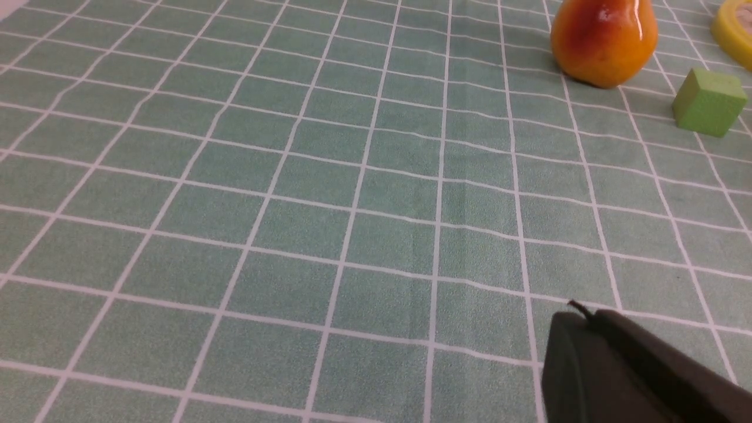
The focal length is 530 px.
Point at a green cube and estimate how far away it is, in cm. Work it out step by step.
Position in the image: (709, 102)
Edge pixels: (702, 133), (717, 72)
Size in the image = sqrt((717 - 702)^2 + (133 - 72)^2) = 63 px
Real size ≈ 4.8 cm
Depth = focal length * real size / size in the image = 530 * 4.8 / 63 = 40.4 cm
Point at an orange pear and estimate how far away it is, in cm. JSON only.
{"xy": [605, 40], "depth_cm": 40.2}
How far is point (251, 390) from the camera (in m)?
0.22
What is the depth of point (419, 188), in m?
0.33
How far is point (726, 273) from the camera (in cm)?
31.4
